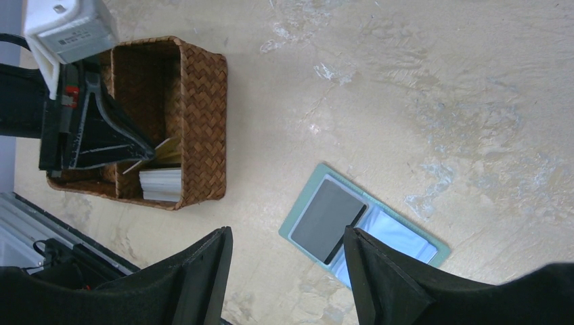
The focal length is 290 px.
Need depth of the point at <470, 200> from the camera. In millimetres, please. The point at <470, 200> has a depth from the camera of 279 mm.
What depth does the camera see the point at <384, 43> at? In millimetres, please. The estimated depth of the point at <384, 43> from the camera is 297 mm.
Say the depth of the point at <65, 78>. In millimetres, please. From the viewpoint of this photo, the point at <65, 78> is 220 mm away.
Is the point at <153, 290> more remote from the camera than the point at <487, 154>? no
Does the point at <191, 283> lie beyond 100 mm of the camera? no
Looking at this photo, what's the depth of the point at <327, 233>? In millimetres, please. Judging by eye, the point at <327, 233> is 328 mm from the camera.
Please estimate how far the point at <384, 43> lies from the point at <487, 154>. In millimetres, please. The point at <384, 43> and the point at <487, 154> are 145 mm apart.
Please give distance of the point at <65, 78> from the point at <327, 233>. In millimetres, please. Taking depth into account, the point at <65, 78> and the point at <327, 233> are 276 mm apart.
